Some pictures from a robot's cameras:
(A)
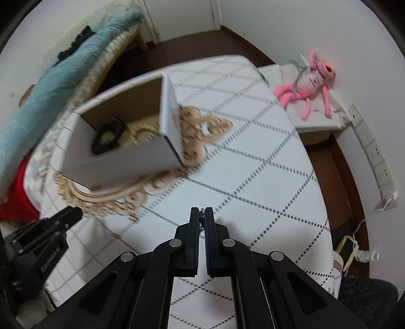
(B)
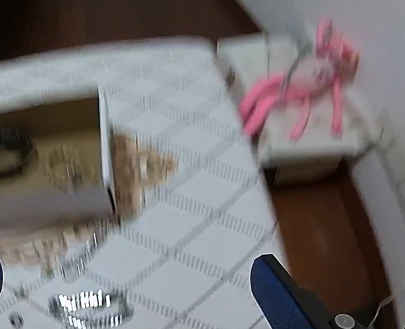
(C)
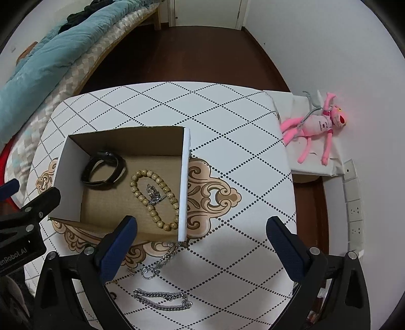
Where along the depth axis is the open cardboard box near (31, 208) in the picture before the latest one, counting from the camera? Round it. Approx. 0.25 meters.
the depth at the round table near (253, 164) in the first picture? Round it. Approx. 0.19 meters.
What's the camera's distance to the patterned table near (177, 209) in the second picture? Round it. Approx. 0.32 meters.
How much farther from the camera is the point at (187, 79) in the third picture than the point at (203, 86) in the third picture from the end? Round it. 0.64 meters.
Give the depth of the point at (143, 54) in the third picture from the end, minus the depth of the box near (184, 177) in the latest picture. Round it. 1.28 meters.
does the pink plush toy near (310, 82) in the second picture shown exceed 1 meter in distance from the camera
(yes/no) No.
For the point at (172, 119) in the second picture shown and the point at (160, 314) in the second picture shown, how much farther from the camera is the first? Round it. Approx. 0.12 meters.
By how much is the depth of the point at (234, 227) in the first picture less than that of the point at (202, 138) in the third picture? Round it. 0.08 meters.
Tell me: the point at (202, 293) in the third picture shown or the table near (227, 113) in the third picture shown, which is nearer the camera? The point at (202, 293) in the third picture shown.
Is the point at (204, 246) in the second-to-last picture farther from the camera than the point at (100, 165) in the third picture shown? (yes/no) Yes.
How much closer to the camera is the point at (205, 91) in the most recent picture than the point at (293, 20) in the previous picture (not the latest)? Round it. 0.67 meters.
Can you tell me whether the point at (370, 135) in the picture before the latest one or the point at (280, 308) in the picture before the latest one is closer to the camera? The point at (280, 308) in the picture before the latest one.
